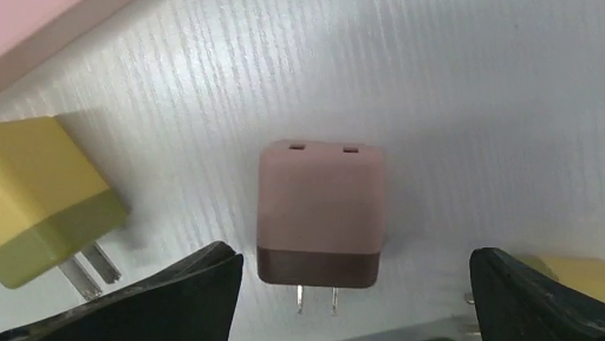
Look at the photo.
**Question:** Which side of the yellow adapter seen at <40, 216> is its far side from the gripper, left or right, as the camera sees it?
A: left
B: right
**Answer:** A: left

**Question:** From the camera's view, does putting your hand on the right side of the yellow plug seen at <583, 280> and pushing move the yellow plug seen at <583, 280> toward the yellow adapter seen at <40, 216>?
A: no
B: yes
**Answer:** B: yes

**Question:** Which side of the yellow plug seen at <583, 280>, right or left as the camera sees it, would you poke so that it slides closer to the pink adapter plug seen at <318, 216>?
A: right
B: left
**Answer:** A: right

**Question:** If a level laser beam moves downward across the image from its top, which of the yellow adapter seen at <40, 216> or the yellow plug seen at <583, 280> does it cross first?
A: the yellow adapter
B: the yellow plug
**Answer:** A: the yellow adapter

